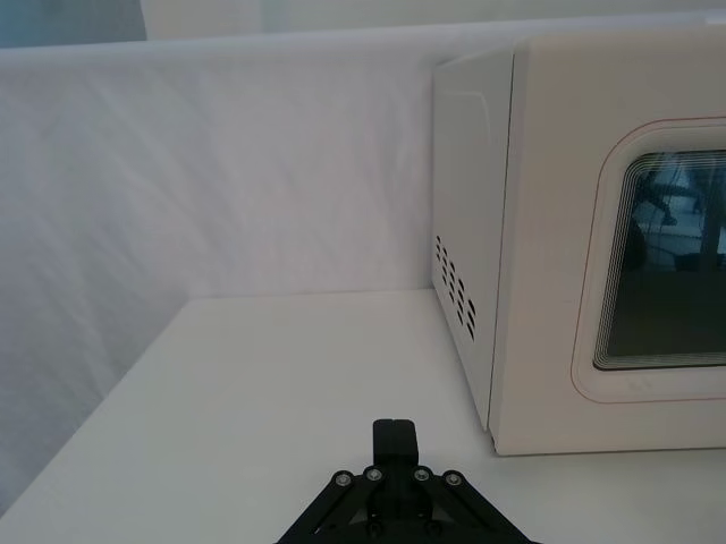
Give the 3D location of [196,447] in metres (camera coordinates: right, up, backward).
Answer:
(-0.120, -0.123, -0.315)

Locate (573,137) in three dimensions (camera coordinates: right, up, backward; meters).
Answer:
(0.094, 0.061, -0.203)

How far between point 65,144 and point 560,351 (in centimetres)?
52.9

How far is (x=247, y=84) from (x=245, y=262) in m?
0.203

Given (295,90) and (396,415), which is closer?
(396,415)

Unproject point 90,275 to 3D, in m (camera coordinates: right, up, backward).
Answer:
(-0.339, -0.004, -0.548)

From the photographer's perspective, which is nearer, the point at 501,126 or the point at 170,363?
the point at 501,126

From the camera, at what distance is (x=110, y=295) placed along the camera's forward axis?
560 millimetres

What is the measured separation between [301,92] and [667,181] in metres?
0.365

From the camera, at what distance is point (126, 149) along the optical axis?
48.9cm

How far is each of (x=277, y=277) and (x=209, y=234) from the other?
9.5cm

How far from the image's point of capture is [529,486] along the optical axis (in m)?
0.266

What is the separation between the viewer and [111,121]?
1.566 feet

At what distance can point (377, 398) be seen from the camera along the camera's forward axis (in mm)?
359

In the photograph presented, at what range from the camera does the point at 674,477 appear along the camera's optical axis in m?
0.264

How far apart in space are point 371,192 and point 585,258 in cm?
32.1

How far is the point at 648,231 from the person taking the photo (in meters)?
0.228

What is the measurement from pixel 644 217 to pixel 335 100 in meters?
0.343

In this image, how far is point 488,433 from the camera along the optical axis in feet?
1.020

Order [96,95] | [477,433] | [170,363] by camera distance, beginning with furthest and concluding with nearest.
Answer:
[96,95]
[170,363]
[477,433]

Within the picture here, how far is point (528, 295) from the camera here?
0.234 meters

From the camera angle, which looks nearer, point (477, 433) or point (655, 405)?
point (655, 405)

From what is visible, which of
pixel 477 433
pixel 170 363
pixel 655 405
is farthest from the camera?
pixel 170 363
